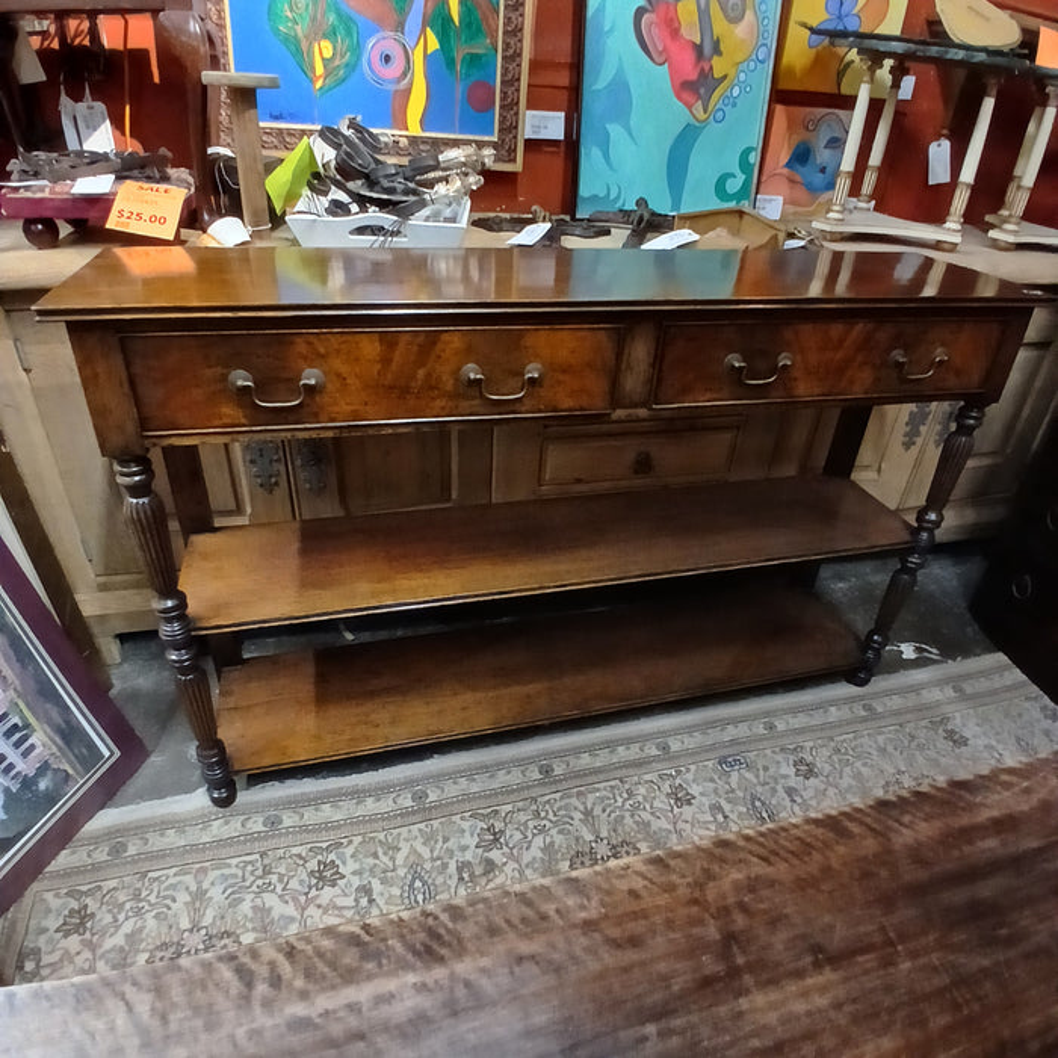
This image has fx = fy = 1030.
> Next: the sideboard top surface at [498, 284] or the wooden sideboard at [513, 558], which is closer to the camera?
the sideboard top surface
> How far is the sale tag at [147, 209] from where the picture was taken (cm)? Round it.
roughly 168 centimetres
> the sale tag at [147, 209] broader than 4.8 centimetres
yes
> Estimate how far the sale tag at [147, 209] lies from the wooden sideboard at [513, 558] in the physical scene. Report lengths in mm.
roughly 842 millimetres
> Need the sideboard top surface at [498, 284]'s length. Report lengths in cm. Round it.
roughly 152 centimetres
